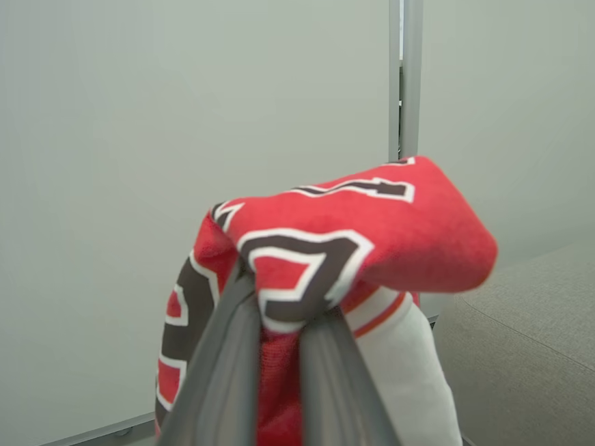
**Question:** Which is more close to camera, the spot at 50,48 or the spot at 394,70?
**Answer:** The spot at 50,48.

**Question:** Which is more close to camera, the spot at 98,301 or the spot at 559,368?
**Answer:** The spot at 559,368.

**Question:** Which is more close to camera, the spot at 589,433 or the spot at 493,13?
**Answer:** The spot at 589,433.

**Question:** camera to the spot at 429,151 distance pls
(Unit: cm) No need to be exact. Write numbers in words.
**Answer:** Eighty-two centimetres.

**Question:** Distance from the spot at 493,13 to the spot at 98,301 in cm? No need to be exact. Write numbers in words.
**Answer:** One hundred six centimetres.

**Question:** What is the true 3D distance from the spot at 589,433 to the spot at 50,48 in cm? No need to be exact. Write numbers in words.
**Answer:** Eighty-six centimetres.

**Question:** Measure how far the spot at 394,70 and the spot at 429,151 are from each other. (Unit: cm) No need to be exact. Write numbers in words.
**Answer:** Twenty-one centimetres.

